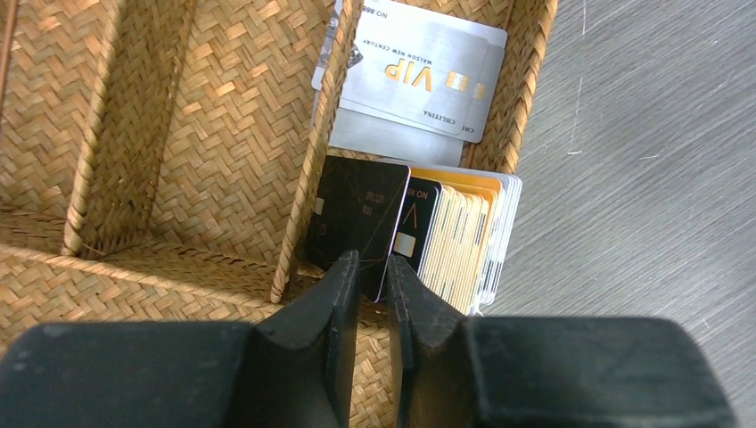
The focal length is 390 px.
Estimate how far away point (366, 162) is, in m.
0.173
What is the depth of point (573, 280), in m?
0.235
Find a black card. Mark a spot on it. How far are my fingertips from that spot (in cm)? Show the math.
Where the fingertips would meet: pixel (369, 262), depth ≈ 14.9 cm
Black card: pixel (423, 189), depth ≈ 15.5 cm
Forward = object depth − fingertip depth = 15.5 − 14.9 = 0.6 cm
Right of the fingertips ≈ 2.2 cm
Down from the fingertips ≈ -2.9 cm
Straight-line distance = √(forward² + right² + down²) = √(0.6² + 2.2² + (-2.9)²) = 3.7 cm
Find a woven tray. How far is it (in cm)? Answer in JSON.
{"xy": [164, 151], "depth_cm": 20.9}
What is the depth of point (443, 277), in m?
0.154
